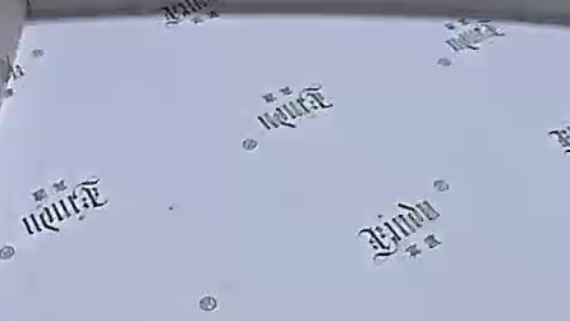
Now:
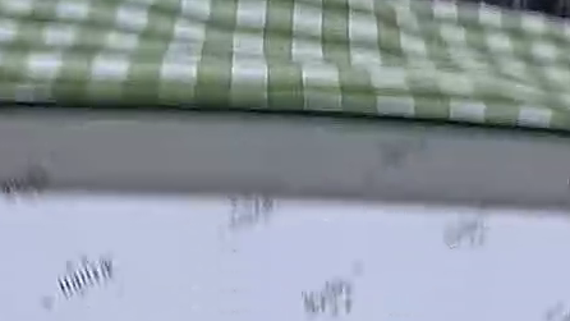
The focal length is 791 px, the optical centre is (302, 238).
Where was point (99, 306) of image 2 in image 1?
[315, 144]
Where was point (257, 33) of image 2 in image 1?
out of view
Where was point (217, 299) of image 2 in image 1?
[459, 134]
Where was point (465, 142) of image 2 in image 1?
out of view
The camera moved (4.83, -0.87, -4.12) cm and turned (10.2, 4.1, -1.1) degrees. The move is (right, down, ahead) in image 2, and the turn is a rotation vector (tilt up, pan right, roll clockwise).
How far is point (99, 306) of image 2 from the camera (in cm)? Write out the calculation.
Same point in image 1: (315, 144)
Lens distortion: too large to triangulate
Depth by eye ≈ 22.0 cm
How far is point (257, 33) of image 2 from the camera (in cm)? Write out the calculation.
Same point in image 1: out of view, so can't triangulate
Depth by eye ≈ 37.6 cm
